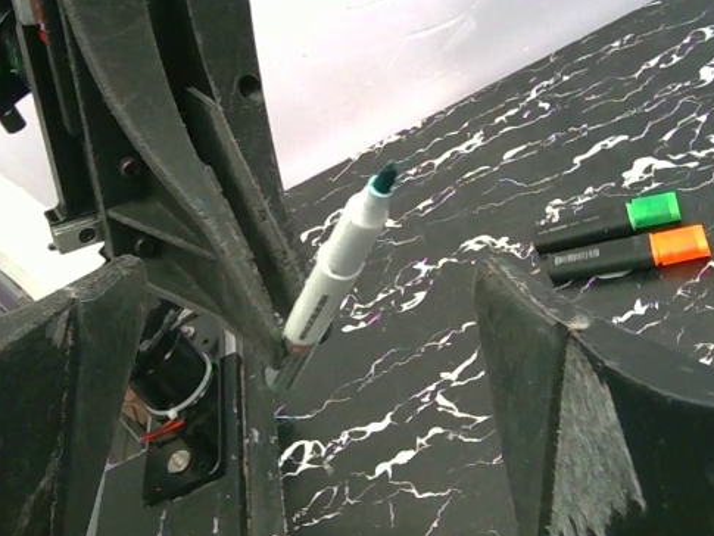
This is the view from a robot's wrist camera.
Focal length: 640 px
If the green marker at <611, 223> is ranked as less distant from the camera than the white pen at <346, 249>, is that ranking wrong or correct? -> wrong
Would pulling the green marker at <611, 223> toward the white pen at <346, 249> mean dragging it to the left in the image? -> yes
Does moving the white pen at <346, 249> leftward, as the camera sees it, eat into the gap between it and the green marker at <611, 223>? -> no
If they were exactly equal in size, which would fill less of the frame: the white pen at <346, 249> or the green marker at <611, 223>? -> the green marker
